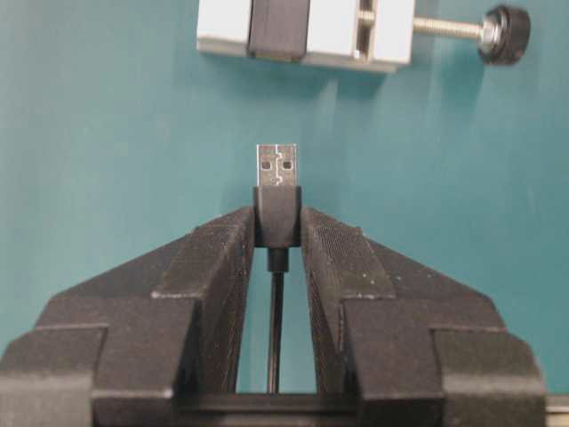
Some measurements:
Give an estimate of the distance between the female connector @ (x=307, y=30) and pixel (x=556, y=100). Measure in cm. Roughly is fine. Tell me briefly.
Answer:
Going straight from the female connector @ (x=307, y=30) to pixel (x=556, y=100) covers 10 cm.
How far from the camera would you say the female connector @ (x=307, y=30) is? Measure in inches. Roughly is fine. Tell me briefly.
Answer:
Looking through the camera, the female connector @ (x=307, y=30) is about 7 in away.
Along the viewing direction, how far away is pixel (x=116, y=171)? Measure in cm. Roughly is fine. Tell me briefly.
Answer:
Pixel (x=116, y=171) is at a depth of 19 cm.
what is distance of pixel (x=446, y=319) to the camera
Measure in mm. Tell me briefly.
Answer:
Along the camera's viewing axis, pixel (x=446, y=319) is 81 mm out.
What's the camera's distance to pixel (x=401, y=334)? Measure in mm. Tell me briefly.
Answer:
The distance from the camera to pixel (x=401, y=334) is 78 mm.
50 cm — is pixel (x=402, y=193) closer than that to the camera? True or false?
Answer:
true
